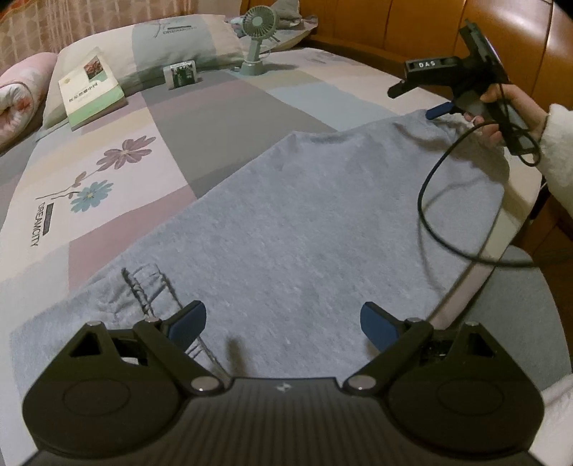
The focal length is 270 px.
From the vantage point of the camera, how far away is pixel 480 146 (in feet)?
1.138

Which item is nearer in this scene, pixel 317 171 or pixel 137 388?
pixel 137 388

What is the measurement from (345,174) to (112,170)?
342mm

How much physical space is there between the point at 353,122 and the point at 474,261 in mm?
309

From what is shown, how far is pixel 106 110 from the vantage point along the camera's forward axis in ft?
1.686

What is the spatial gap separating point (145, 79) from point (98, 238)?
0.597 meters

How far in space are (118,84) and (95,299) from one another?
654 millimetres

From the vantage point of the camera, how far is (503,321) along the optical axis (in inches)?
8.18

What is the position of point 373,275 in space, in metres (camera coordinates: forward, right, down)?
(0.217, 0.078, 0.026)

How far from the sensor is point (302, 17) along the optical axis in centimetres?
87.6

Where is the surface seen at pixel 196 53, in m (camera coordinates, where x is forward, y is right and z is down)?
(0.606, -0.247, -0.553)

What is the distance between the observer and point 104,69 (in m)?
0.505

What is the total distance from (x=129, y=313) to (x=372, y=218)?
0.777ft

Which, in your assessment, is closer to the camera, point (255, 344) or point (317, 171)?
point (255, 344)

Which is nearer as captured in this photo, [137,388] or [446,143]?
[137,388]

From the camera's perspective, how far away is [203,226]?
25.0 centimetres

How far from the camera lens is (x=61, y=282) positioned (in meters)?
0.216

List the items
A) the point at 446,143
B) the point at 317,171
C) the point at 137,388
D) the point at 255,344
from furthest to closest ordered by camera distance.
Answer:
the point at 446,143 > the point at 317,171 > the point at 255,344 > the point at 137,388

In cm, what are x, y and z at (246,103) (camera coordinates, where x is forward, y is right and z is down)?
(47.3, -7.0, -27.6)

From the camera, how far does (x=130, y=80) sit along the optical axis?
56.4 centimetres

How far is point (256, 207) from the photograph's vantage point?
265 mm

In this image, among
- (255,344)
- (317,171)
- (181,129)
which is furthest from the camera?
(181,129)

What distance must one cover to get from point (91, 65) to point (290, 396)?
0.893m
